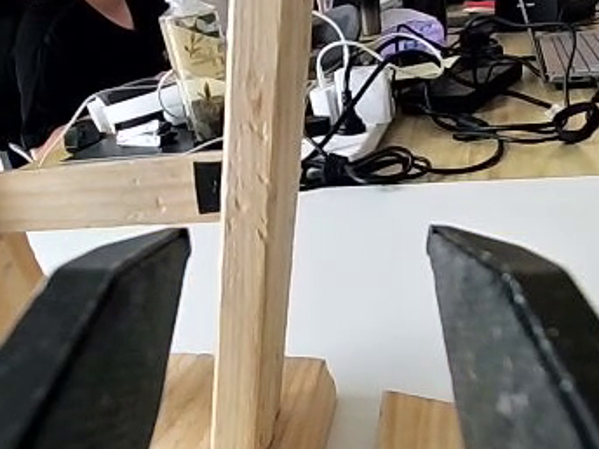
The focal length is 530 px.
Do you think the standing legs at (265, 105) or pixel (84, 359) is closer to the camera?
pixel (84, 359)

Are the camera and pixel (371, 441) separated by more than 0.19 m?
Yes.

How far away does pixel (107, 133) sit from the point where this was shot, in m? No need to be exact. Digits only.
0.77

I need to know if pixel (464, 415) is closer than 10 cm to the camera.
Yes.

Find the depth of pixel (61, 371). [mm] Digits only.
61

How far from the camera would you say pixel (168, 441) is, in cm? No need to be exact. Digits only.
22

